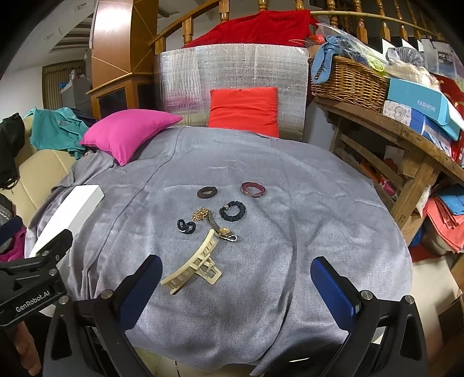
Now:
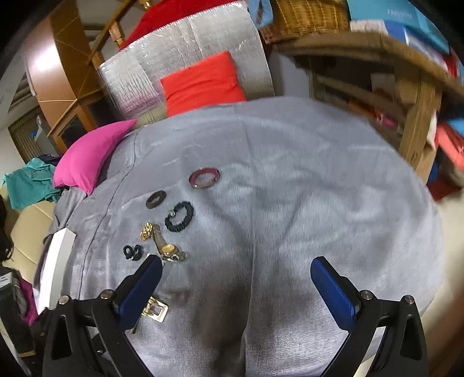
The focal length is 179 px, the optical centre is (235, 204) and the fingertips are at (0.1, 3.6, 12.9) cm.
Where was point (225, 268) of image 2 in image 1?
[273, 251]
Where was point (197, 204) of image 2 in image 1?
[249, 206]
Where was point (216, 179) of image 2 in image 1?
[262, 193]
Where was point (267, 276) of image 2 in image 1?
[301, 260]
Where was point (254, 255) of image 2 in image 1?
[293, 247]
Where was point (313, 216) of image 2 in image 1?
[329, 233]
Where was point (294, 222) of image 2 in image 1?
[318, 234]
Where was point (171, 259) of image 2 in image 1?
[228, 238]
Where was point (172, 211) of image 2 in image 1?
[226, 205]
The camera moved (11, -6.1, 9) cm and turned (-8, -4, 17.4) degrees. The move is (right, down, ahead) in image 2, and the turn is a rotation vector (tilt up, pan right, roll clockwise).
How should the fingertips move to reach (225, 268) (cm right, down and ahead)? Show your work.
In image 1: (273, 251)
Lens distortion: small
With the camera's turn undone = (273, 251) rotated by (8, 4, -17.4) degrees = (294, 211)
Disparity in x = 294 - 225 = 69 px
Pixels from centre = 294 - 235 = 59 px
Depth = (focal length * move right - pixels from centre * move ahead) / disparity = (179 * 11 - 59 * 9) / 69 = (1969 - 531) / 69 = 1438 / 69 = 20.8 cm
Right of the camera: about -1.2 cm
Down from the camera: about 7.8 cm
Offset = (right, down, depth) - fingertips = (-1.2, 7.8, 20.8) - (0.1, 3.6, 12.9) = (-1.3, 4.2, 7.9) cm
Would the fingertips close on that exact spot? no
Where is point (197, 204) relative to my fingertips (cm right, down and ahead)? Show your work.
In image 1: (249, 206)
Lens distortion: small
With the camera's turn undone = (249, 206) rotated by (8, 4, -17.4) degrees = (258, 175)
Disparity in x = 258 - 197 = 61 px
Pixels from centre = 258 - 235 = 23 px
Depth = (focal length * move right - pixels from centre * move ahead) / disparity = (179 * 11 - 23 * 9) / 61 = (1969 - 207) / 61 = 1762 / 61 = 28.9 cm
Right of the camera = (x - centre x) * depth / focal length = (197 - 235) * 28.9 / 179 = -6.1 cm
Down from the camera = (y - centre y) * depth / focal length = (204 - 204) * 28.9 / 179 = 0.0 cm
Offset = (right, down, depth) - fingertips = (-6.1, 0.0, 28.9) - (0.1, 3.6, 12.9) = (-6.2, -3.6, 16.0) cm
Would the fingertips close on that exact spot? no
